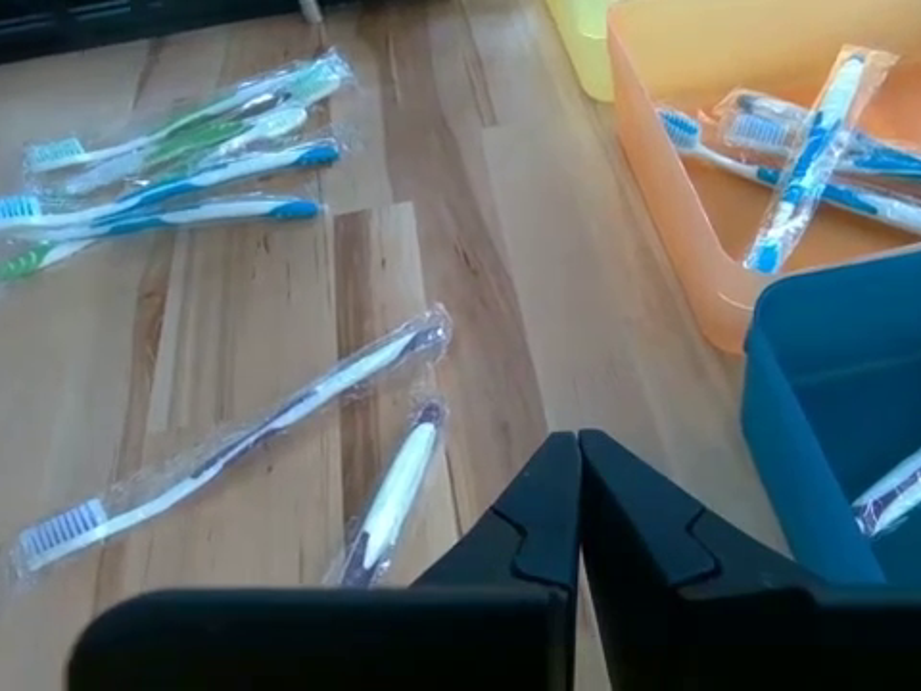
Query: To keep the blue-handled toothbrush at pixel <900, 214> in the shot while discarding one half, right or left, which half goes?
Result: left
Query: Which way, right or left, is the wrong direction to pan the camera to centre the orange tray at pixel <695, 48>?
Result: left
